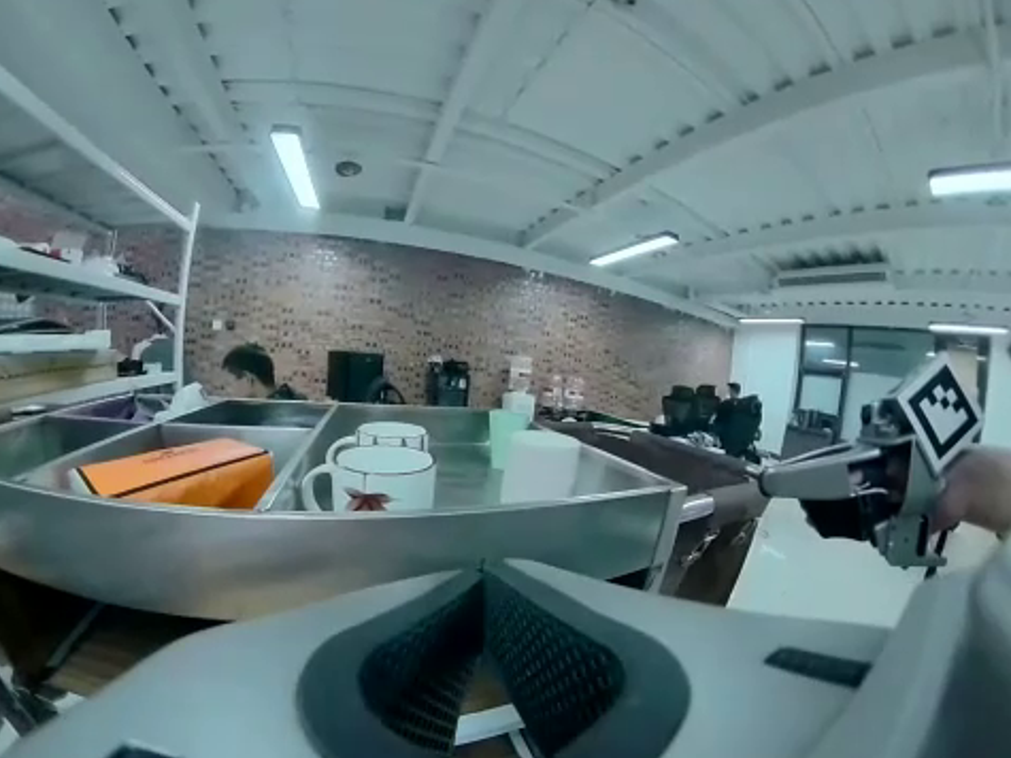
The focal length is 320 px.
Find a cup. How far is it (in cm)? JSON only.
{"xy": [543, 460], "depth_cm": 32.9}
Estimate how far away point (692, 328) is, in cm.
514.4
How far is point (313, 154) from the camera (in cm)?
209.1
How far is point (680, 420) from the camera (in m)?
3.758
